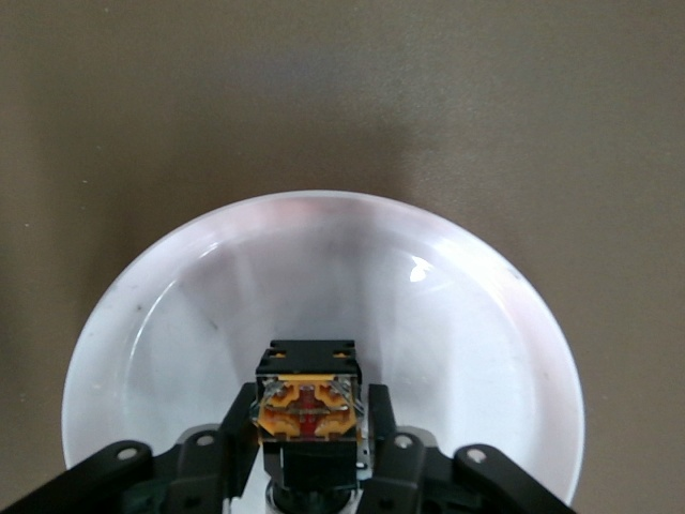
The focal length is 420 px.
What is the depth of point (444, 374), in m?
0.153
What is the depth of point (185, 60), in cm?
13.6
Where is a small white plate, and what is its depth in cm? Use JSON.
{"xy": [447, 326], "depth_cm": 14.8}
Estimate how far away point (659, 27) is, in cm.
13.4
